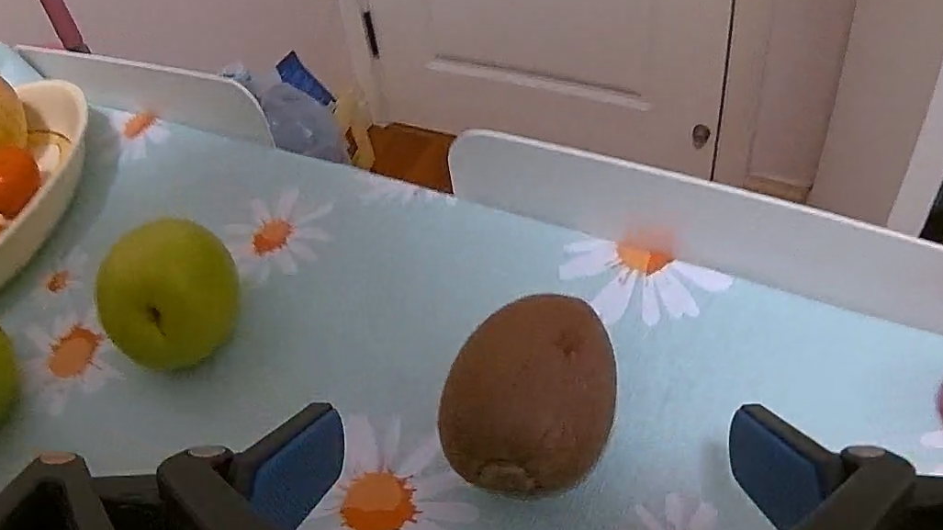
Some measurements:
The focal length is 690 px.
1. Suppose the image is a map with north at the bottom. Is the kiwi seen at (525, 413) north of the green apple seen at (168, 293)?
yes
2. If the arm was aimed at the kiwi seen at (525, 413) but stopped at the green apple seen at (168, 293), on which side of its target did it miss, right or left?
left
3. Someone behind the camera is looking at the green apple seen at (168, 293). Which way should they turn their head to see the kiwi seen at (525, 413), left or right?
right
